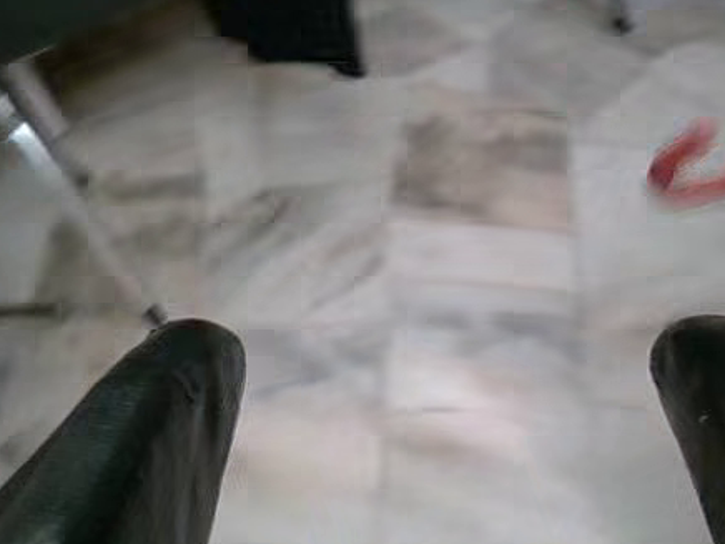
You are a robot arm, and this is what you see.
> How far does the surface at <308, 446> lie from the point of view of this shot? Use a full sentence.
Seen from the camera, the surface at <308, 446> lies at a depth of 87.6 centimeters.
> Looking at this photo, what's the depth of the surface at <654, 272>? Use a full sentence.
The camera sees the surface at <654, 272> at a depth of 93.6 centimeters.
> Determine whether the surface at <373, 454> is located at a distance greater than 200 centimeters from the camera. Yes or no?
No.
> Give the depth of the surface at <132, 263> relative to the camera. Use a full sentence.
The surface at <132, 263> lies at roughly 113.8 centimeters from the camera.
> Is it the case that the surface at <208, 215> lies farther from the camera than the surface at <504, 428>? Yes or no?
Yes.
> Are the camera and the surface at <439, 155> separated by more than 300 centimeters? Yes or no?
No.
